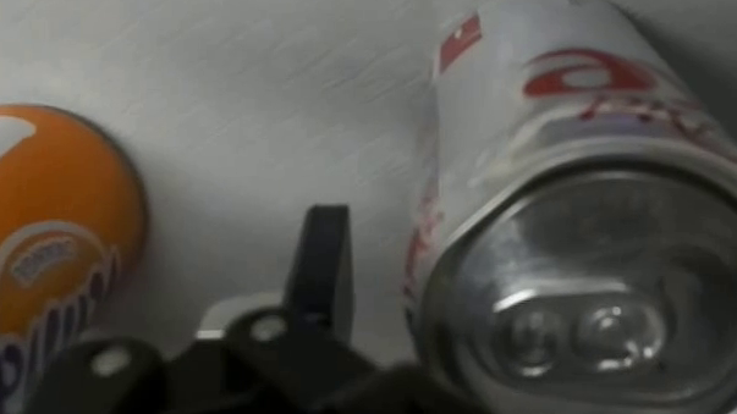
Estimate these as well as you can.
pixel (93,72) camera distance ... 22 cm
pixel (386,390) camera distance ... 10 cm
pixel (659,335) camera distance ... 12 cm
pixel (188,81) camera distance ... 22 cm
pixel (494,37) camera distance ... 17 cm
pixel (537,327) camera distance ... 12 cm
